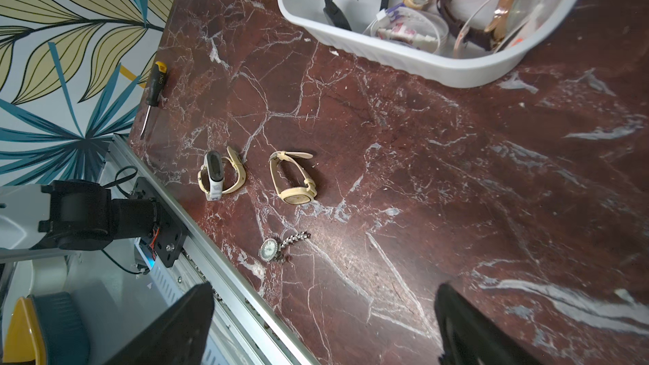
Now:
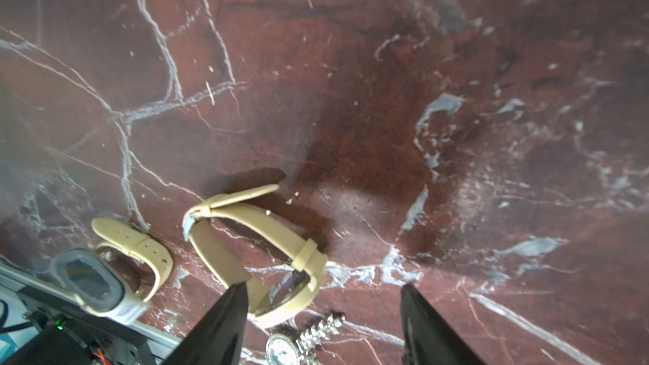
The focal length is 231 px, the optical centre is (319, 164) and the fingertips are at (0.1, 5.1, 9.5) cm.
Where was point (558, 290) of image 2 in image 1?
[397, 237]
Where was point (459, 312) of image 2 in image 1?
[359, 242]
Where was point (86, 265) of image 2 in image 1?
[217, 159]
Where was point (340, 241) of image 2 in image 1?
[324, 191]
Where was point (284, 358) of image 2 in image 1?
[268, 252]
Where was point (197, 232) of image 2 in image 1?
[272, 162]
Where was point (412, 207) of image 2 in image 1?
[356, 181]
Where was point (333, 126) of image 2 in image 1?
[341, 142]
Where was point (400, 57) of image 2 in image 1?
[367, 127]
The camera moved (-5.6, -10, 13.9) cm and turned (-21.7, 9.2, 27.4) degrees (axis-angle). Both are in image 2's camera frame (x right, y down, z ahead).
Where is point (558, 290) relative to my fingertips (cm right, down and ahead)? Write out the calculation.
Same point in image 1: (397, 237)
Lens distortion: small
With the camera's turn undone = (397, 237) rotated by (21.7, -9.2, -27.4) degrees = (360, 116)
Parallax in x = 360 - 558 = -198 px
Pixels from centre = 360 - 319 = 41 px
Depth = (focal length · move right - pixels from centre · move ahead) / parallax = (231 · (-5.6) - 41 · 13.9) / (-198) = (-1293.6 - 569.9) / (-198) = -1863.5 / (-198) = 9.4 cm
Right of the camera ≈ 9.8 cm
Down from the camera ≈ 4.8 cm
From the fingertips = (right, down, depth) - fingertips = (9.8, 4.8, 9.4) - (0.1, 5.1, 9.5) = (9.7, -0.3, -0.1) cm
Would the fingertips close on that exact spot? no
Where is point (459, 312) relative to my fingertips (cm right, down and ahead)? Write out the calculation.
Same point in image 1: (359, 242)
Lens distortion: small
With the camera's turn undone = (359, 242) rotated by (21.7, -9.2, -27.4) degrees = (331, 137)
Parallax in y = 137 - 312 = -175 px
Pixels from centre = 137 - 164 = -27 px
Depth = (focal length · move down - pixels from centre · move ahead) / parallax = (231 · (-10) - (-27) · 13.9) / (-175) = (-2310 - (-375.3)) / (-175) = -1934.7 / (-175) = 11.1 cm
Right of the camera ≈ 6.8 cm
Down from the camera ≈ 6.7 cm
From the fingertips = (right, down, depth) - fingertips = (6.8, 6.7, 11.1) - (0.1, 5.1, 9.5) = (6.7, 1.6, 1.6) cm
Would the fingertips close on that exact spot? no
